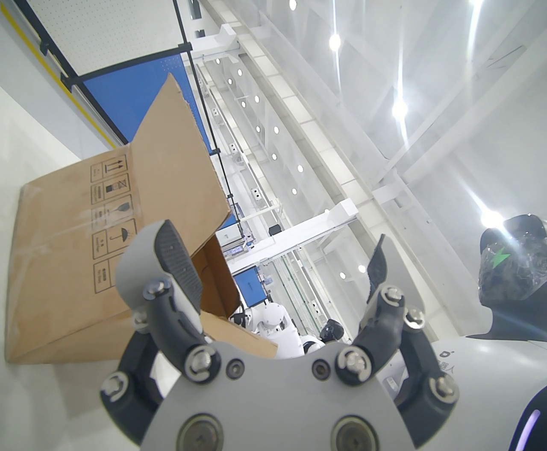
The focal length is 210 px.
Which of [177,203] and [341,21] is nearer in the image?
[177,203]

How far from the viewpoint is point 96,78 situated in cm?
174.9

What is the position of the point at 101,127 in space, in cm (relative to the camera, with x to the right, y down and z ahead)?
(-193.5, -106.5, 210.1)

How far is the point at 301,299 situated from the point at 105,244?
7917 mm

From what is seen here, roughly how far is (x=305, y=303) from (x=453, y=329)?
4.269 m

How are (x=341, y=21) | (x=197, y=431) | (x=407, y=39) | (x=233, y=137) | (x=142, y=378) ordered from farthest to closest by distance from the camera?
(x=233, y=137) > (x=341, y=21) > (x=407, y=39) > (x=142, y=378) > (x=197, y=431)

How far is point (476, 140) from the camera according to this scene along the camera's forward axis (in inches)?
131.31

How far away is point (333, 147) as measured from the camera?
5.809m

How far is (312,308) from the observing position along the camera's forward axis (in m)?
7.355

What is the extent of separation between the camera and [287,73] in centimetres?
601.2

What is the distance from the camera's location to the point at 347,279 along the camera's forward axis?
6.929 m

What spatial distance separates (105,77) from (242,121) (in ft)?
21.014

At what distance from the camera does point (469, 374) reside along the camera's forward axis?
274mm

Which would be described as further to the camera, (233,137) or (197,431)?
(233,137)

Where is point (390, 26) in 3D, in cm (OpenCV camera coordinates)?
(208.7, -375.2, 351.9)

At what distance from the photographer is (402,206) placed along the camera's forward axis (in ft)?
16.354

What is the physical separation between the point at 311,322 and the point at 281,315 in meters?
7.447

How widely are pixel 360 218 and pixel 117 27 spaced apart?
5.427 meters

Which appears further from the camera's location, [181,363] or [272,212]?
[272,212]

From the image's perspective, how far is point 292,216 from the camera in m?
7.554

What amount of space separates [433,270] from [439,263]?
0.279 metres

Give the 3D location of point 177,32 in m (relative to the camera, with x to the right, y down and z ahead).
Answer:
(-0.921, -1.747, 1.728)

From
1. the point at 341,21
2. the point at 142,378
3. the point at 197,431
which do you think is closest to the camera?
the point at 197,431
